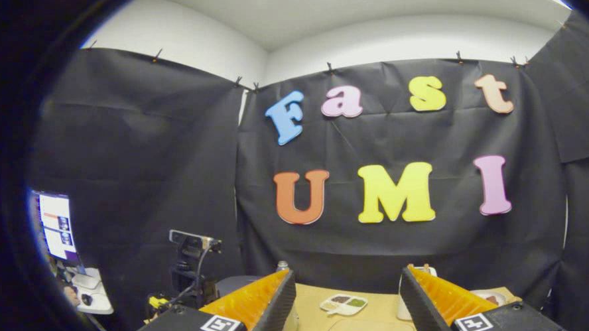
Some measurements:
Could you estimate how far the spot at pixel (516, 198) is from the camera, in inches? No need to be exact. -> 21 in
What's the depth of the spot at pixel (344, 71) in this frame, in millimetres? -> 1194 mm
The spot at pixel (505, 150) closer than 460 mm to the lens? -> no
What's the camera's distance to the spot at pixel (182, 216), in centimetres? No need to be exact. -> 108 cm
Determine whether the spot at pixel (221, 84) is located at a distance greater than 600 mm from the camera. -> yes
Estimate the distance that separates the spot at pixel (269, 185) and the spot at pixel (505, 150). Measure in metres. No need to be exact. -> 1.24 m
